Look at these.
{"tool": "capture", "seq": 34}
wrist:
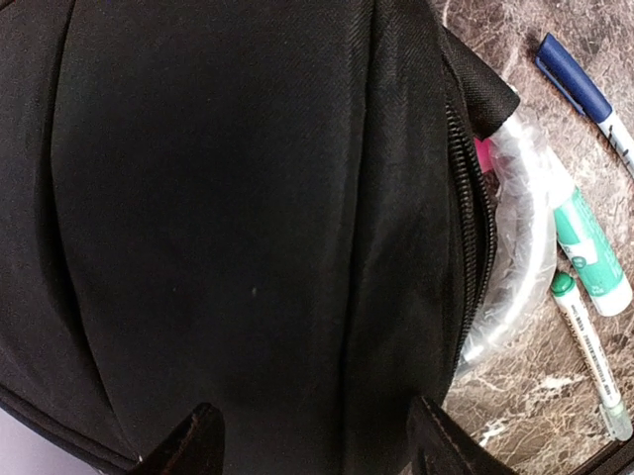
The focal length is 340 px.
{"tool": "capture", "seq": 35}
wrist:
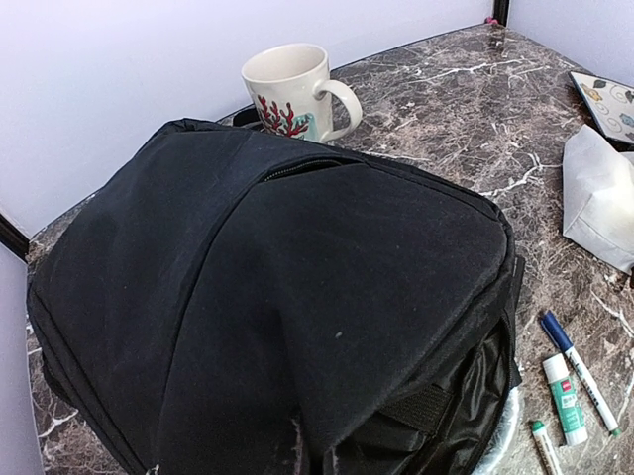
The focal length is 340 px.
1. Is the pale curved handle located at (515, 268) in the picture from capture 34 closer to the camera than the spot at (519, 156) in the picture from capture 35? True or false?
true
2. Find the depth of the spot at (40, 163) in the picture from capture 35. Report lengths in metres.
0.425 metres
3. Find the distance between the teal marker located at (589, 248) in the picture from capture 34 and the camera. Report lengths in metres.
0.102 metres
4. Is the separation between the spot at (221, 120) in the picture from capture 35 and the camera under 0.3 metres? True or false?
false
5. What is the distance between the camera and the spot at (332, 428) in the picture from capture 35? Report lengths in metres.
0.077 metres
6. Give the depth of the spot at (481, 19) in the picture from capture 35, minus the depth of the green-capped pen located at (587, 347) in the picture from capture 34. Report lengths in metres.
0.536 metres
